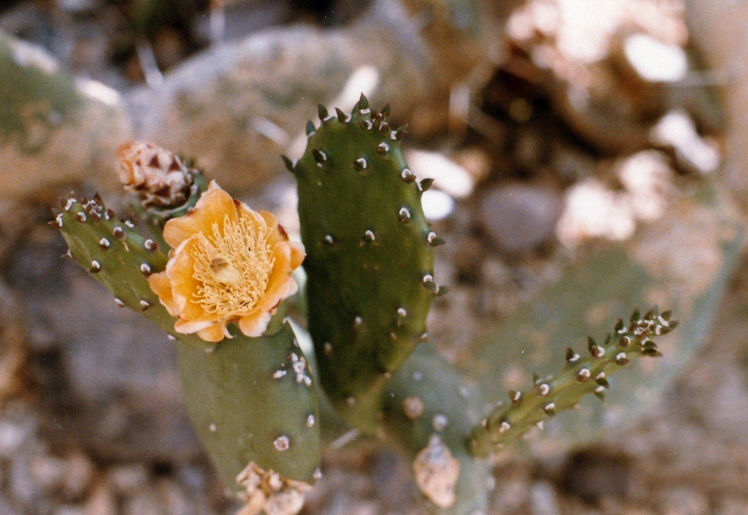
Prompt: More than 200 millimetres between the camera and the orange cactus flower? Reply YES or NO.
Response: YES.

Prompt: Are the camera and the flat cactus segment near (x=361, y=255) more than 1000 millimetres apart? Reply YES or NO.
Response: NO.

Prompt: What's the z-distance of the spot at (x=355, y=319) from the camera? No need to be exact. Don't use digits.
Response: Four hundred seventy-three millimetres.

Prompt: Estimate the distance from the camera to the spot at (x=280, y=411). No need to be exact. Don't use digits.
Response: Four hundred thirty-three millimetres.

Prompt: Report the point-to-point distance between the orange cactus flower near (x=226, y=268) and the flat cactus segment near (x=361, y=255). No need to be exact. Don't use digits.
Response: Eighty-five millimetres.

